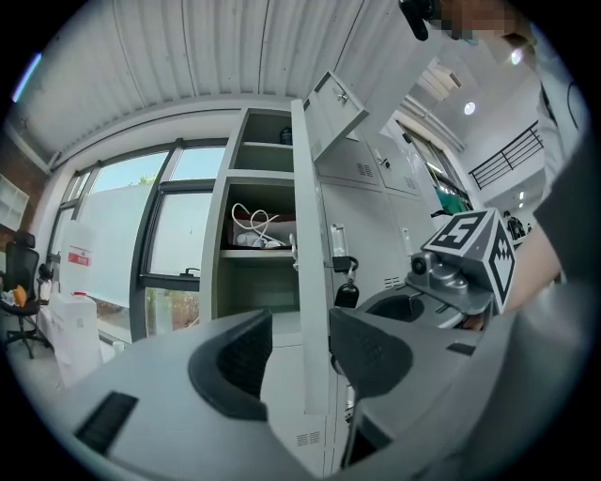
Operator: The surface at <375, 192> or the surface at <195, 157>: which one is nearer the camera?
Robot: That would be the surface at <375, 192>.
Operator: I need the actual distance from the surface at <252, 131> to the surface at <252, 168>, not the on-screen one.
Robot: The distance is about 224 mm.
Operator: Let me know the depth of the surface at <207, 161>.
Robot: 1215 mm or so.
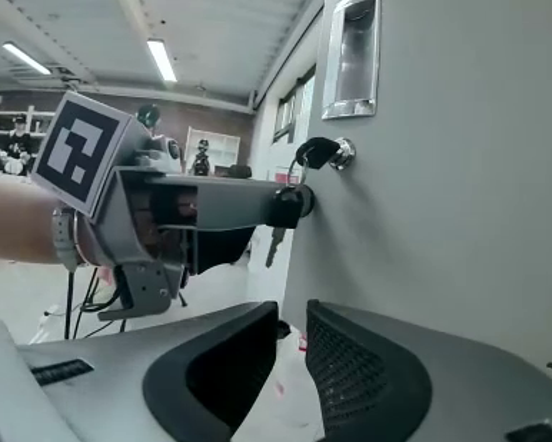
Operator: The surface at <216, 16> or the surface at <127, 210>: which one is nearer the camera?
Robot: That would be the surface at <127, 210>.
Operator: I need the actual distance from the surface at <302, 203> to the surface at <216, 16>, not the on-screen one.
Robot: The distance is about 2858 mm.
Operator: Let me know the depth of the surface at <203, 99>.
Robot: 3735 mm or so.
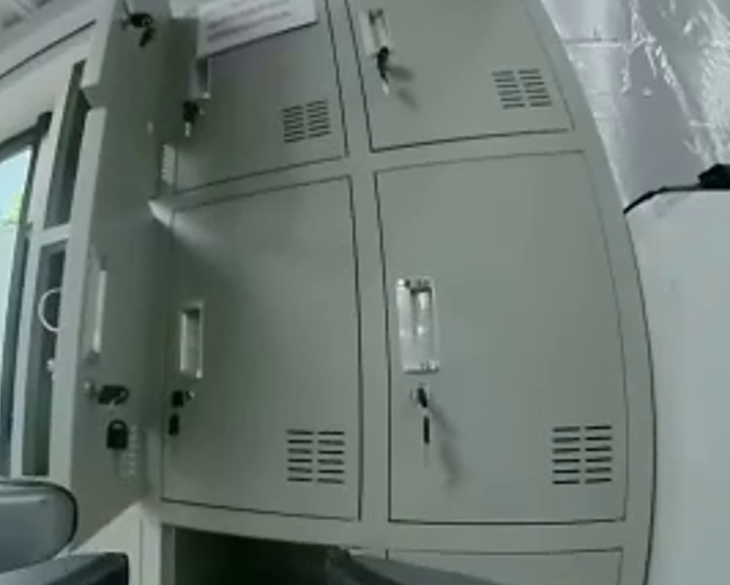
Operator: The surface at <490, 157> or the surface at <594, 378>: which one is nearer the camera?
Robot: That would be the surface at <594, 378>.
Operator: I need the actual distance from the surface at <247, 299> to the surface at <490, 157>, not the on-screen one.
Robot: The distance is about 349 mm.
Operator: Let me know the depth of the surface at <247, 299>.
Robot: 509 mm or so.
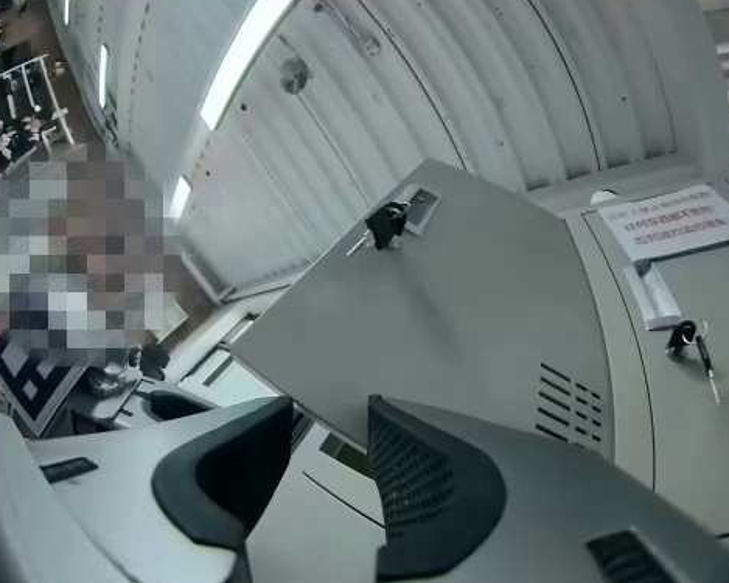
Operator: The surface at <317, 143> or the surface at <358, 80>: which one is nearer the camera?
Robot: That would be the surface at <358, 80>.
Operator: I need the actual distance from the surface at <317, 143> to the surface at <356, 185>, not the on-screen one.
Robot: The distance is about 428 mm.
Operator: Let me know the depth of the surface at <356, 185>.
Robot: 1634 mm or so.
